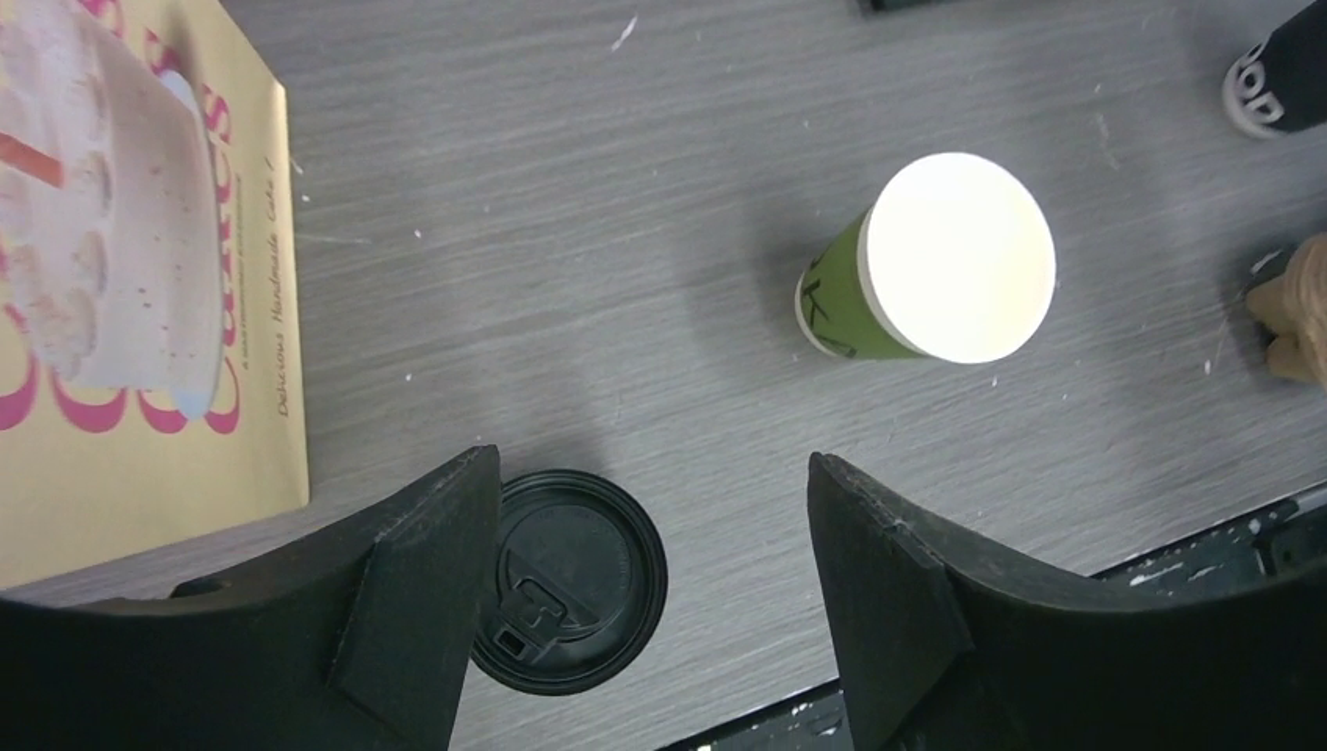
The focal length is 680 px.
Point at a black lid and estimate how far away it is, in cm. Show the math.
Pixel: (578, 585)
Edge pixels: (554, 694), (597, 478)
Size in pixels = sqrt((597 - 554)^2 + (694 - 478)^2) = 220 px
True size ≈ 9.2 cm
Distance = focal length * true size / size in pixels = 680 * 9.2 / 220 = 28.4 cm
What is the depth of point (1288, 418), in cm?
44.4
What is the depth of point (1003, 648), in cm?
6.4
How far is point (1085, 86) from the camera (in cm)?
43.3
